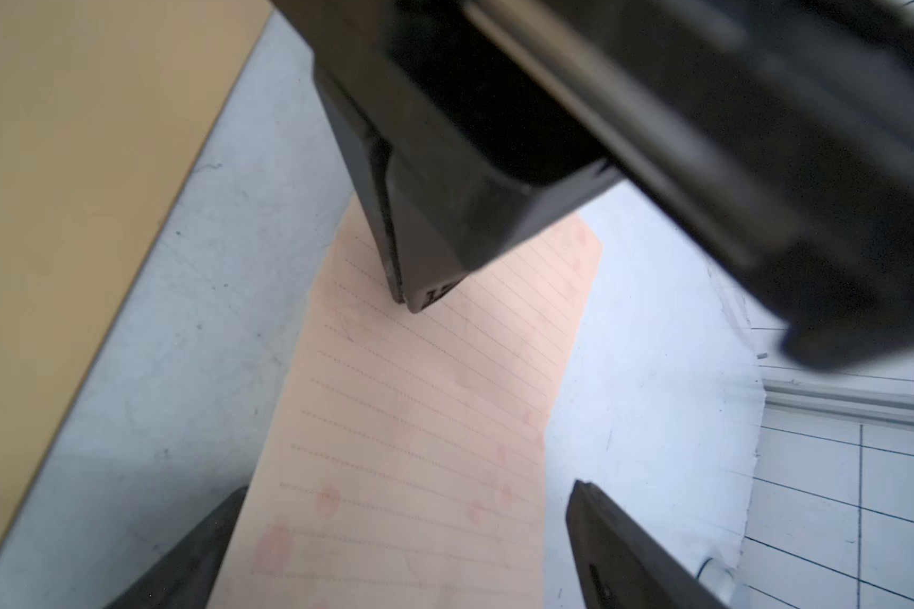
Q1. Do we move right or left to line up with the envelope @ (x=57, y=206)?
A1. left

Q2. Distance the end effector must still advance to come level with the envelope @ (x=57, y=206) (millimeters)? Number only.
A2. 10

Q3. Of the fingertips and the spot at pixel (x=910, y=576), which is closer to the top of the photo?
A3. the fingertips

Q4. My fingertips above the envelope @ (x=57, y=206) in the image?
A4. no

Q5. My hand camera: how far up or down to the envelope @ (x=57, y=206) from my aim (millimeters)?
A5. 72 up

